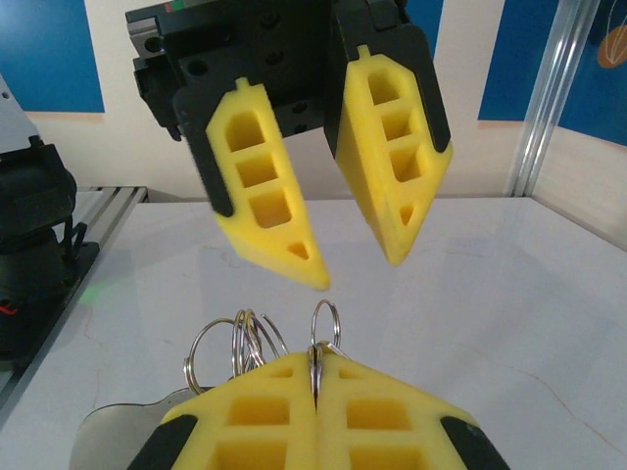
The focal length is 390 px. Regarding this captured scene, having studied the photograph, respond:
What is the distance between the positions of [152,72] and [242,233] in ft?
0.23

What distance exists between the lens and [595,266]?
19.86 inches

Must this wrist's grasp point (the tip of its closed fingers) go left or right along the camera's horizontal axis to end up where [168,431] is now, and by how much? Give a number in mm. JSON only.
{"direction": "left", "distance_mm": 24}

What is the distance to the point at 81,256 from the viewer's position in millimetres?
446

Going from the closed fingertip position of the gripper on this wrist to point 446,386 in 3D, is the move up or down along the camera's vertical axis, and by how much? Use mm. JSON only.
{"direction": "down", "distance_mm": 90}

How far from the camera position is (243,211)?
0.357 ft

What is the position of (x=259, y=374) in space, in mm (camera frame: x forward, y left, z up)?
(78, 11, -29)

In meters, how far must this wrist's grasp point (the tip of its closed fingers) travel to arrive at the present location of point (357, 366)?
0.02

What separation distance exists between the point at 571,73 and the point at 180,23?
779 millimetres

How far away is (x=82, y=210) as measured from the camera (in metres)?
0.57

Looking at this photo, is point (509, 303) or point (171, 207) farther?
point (171, 207)

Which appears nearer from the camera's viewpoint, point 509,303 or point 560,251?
point 509,303

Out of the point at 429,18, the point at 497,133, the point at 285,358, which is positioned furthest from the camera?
the point at 497,133

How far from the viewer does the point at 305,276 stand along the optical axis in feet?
0.37

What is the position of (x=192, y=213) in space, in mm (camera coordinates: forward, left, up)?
(583, 180, 32)

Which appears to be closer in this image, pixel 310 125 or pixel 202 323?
pixel 310 125

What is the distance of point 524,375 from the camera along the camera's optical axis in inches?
12.91

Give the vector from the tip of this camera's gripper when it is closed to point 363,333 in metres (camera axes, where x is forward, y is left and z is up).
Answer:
(0.272, -0.048, -0.060)

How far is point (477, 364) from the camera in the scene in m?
0.34

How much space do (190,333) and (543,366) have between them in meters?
0.32

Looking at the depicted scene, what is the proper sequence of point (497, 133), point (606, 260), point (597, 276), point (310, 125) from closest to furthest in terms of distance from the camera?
point (310, 125), point (597, 276), point (606, 260), point (497, 133)

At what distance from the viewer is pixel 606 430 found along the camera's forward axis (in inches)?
11.15

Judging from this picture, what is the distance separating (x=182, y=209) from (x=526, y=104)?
0.65 metres

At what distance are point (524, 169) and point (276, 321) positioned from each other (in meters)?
0.64

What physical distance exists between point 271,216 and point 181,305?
304mm

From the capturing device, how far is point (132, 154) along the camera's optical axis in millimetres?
641

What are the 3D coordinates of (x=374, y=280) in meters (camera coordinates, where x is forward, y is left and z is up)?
(0.449, -0.074, -0.053)
